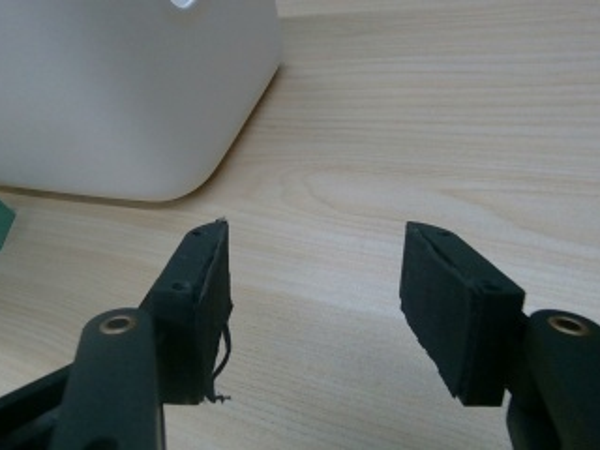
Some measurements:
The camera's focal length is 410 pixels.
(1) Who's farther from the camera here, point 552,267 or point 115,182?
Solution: Looks like point 115,182.
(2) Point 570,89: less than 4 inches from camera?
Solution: no
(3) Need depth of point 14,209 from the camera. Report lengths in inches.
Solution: Roughly 10.0 inches.
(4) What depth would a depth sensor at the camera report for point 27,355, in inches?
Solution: Somewhere near 7.1 inches.
